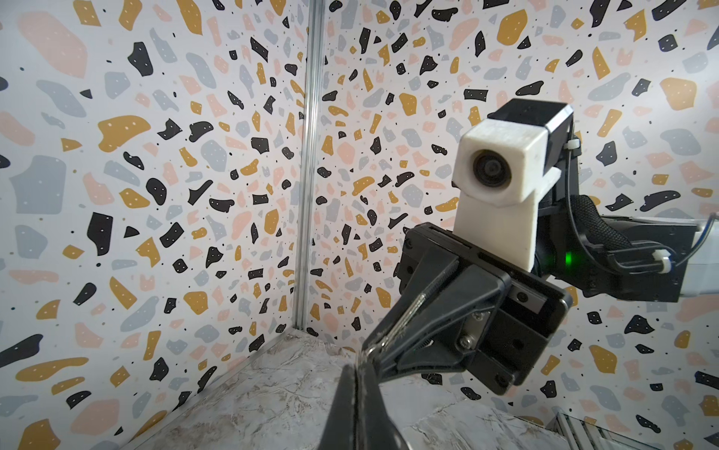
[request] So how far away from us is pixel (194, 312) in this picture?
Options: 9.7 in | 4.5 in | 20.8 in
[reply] 20.8 in
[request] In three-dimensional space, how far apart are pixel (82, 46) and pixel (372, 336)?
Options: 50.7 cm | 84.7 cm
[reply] 50.7 cm
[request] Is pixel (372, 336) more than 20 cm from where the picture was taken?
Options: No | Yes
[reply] No
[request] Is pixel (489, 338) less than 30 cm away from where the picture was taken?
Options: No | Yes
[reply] Yes
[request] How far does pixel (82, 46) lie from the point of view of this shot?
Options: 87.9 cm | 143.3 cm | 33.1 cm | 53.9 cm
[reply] 33.1 cm
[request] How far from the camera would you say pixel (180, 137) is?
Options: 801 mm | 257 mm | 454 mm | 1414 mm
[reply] 454 mm
